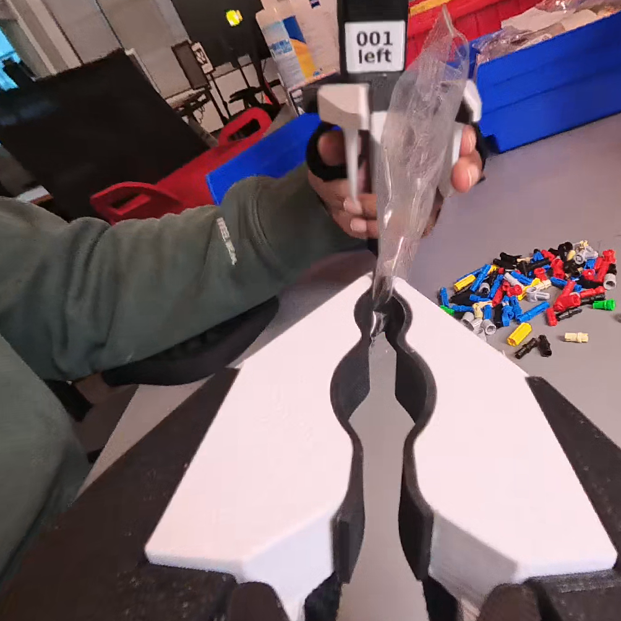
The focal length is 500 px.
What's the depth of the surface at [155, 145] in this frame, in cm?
around 133.8cm
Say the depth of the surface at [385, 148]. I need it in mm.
around 132mm
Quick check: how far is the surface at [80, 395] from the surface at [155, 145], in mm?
around 952mm
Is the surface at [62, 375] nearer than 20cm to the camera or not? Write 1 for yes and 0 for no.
0
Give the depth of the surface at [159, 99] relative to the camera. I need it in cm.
around 140.6cm
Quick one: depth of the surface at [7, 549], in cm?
around 30.2cm
